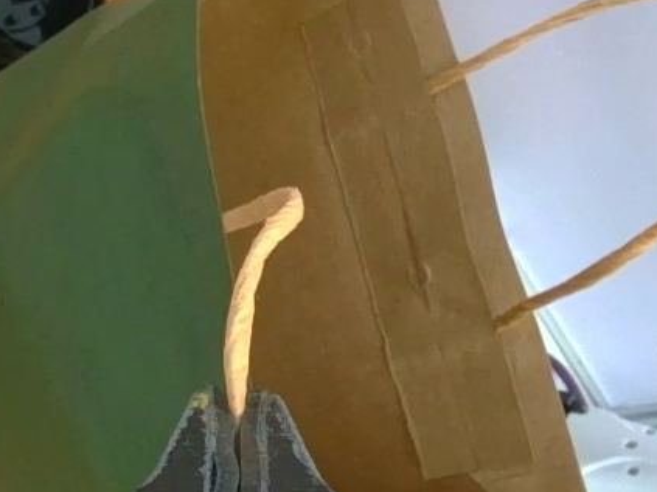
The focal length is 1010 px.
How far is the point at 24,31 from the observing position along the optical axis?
0.466 meters

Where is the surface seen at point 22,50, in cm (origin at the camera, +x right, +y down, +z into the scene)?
(-13.8, -8.8, 44.6)

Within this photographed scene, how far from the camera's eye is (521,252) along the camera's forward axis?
0.880 m

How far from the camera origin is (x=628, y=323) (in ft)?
2.895

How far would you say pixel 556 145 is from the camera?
0.800 m

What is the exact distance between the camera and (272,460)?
11.1 centimetres

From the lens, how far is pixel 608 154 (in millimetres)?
789

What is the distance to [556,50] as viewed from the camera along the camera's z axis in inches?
29.58

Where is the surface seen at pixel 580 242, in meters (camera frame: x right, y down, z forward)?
(0.204, -0.001, 0.850)

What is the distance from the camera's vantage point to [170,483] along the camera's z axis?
102 millimetres

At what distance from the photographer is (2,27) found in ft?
1.493
